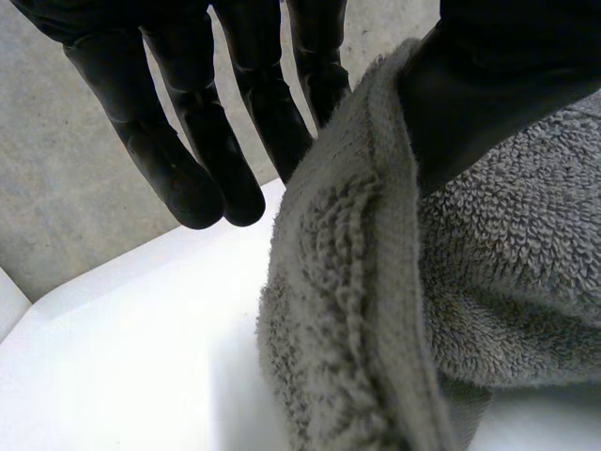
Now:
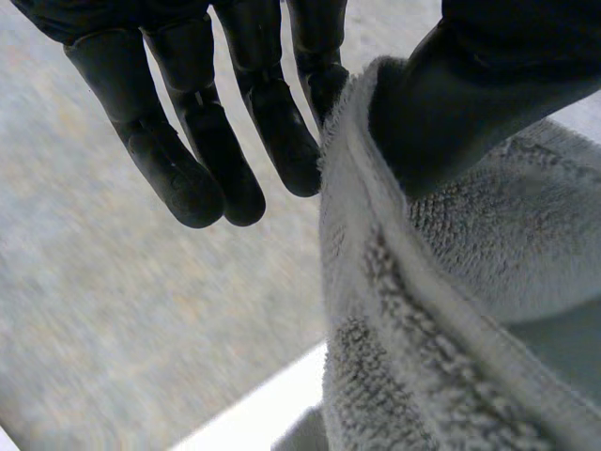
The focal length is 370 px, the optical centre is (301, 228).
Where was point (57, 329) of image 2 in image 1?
[7, 146]
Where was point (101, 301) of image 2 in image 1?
[48, 128]
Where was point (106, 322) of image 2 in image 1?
[53, 148]
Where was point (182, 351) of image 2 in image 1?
[121, 183]
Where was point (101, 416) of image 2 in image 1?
[49, 227]
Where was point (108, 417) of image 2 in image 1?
[54, 228]
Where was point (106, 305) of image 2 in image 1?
[53, 133]
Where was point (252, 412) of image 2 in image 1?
[176, 236]
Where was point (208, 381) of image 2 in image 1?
[142, 211]
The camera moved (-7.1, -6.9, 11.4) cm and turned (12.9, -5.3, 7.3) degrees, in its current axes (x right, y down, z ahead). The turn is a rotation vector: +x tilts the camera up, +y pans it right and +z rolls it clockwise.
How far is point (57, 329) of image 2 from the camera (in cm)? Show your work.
Same point in image 1: (7, 146)
Lens distortion: small
Without the rotation = (7, 146) rotated by (-12.9, 5.3, -7.3) degrees = (60, 266)
Disparity in y = 266 - 329 = -63 px
Pixels from centre = 266 - 228 = 38 px
Depth = (focal length * move down - pixels from centre * move ahead) / disparity = (370 * (-6.9) - 38 * 11.4) / (-63) = (-2553 - 433.2) / (-63) = -2986.2 / (-63) = 47.4 cm
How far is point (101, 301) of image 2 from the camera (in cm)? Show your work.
Same point in image 1: (48, 128)
Lens distortion: small
Without the rotation = (48, 128) rotated by (-12.9, 5.3, -7.3) degrees = (96, 244)
Disparity in y = 244 - 301 = -57 px
Pixels from centre = 244 - 228 = 16 px
Depth = (focal length * move down - pixels from centre * move ahead) / disparity = (370 * (-6.9) - 16 * 11.4) / (-57) = (-2553 - 182.4) / (-57) = -2735.4 / (-57) = 48.0 cm
